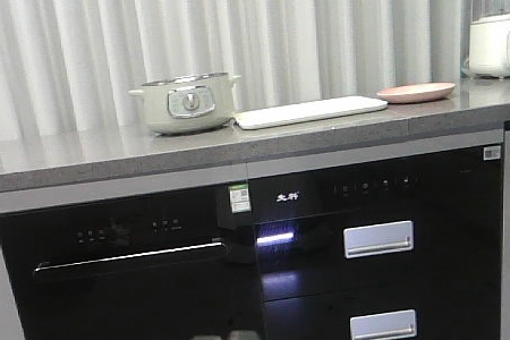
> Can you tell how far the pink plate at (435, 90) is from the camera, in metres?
roughly 1.44 m
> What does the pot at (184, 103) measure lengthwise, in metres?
roughly 0.23 m
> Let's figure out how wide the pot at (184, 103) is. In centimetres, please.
roughly 13 cm
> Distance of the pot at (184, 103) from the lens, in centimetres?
roughly 138 cm
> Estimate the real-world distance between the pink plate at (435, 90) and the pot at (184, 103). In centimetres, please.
roughly 64 cm
